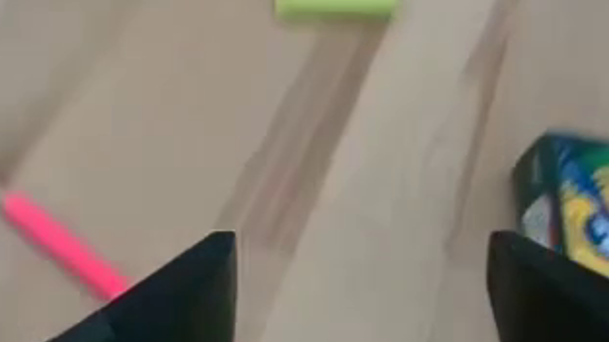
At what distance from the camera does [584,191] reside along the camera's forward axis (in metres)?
0.190

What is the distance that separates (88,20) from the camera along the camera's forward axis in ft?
0.775

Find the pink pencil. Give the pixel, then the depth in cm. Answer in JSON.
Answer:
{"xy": [82, 261], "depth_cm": 19.0}

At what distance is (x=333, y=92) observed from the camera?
23.2 cm

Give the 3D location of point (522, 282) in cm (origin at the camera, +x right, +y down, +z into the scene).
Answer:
(3.2, 1.6, 9.2)

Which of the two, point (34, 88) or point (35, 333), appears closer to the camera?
point (35, 333)

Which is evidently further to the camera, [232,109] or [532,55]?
[532,55]

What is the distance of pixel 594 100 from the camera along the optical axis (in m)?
0.243

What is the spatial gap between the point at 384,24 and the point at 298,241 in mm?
100

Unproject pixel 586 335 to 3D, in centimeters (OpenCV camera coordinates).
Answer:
(3.4, 2.0, 7.6)

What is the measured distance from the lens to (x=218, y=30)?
24.1 cm

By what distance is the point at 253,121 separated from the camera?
223mm

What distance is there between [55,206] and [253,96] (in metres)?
0.077

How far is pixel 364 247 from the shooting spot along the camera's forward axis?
20.4cm

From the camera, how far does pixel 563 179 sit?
191 mm

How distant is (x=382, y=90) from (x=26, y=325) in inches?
5.61

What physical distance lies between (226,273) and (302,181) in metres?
0.122

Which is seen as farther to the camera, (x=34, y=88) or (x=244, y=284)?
(x=34, y=88)
